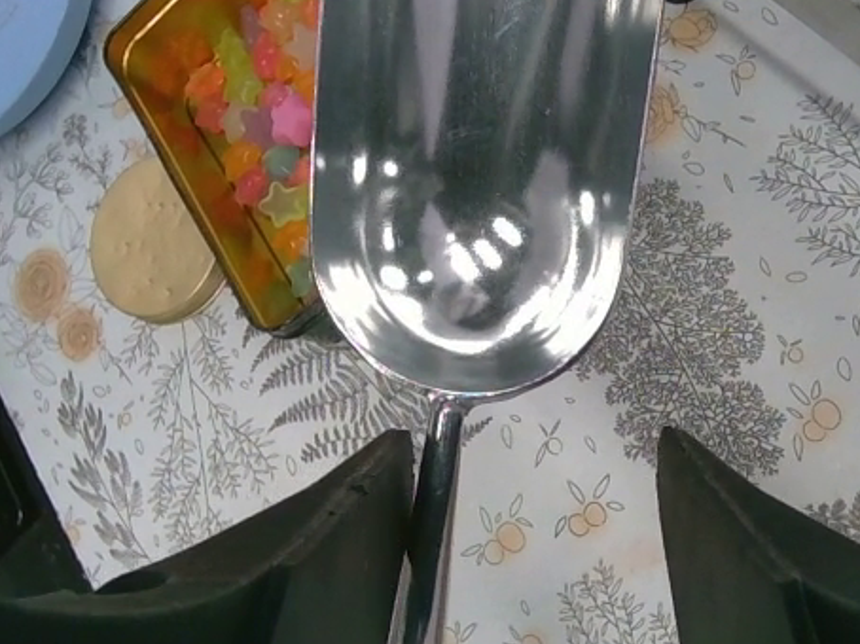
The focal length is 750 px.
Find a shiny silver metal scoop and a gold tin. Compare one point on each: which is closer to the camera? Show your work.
Shiny silver metal scoop: pixel (489, 38), depth ≈ 13.5 cm
Gold tin: pixel (165, 38), depth ≈ 34.3 cm
Depths: 13.5 < 34.3
Closer to the camera: shiny silver metal scoop
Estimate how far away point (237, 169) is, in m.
0.354
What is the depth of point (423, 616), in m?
0.138
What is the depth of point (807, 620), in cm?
6.8
